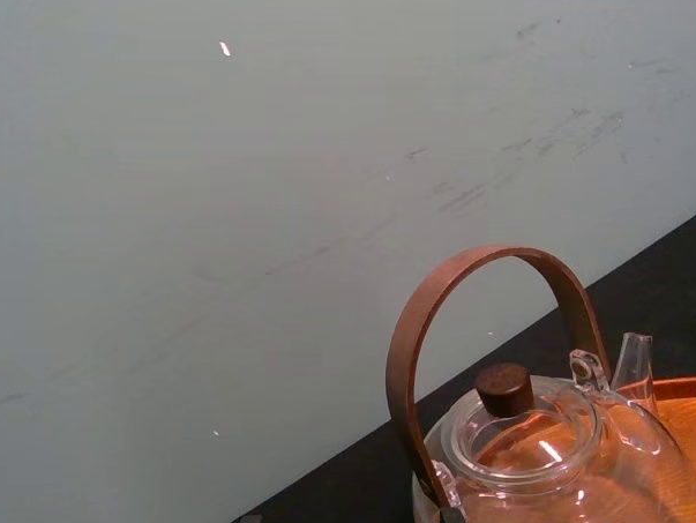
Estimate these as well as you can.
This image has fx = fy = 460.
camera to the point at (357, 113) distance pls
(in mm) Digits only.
404
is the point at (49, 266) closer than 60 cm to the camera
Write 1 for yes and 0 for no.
1
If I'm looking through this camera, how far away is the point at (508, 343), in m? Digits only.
0.492
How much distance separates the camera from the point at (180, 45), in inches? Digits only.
13.9
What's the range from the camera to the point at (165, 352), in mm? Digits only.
401
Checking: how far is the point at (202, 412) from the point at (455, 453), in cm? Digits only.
27.9
